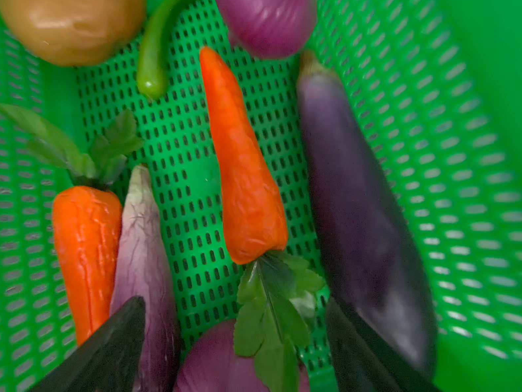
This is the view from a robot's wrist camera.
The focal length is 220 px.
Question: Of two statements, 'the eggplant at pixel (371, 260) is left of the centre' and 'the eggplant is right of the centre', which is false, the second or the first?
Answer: the first

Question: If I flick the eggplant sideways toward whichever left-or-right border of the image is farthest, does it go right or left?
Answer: left

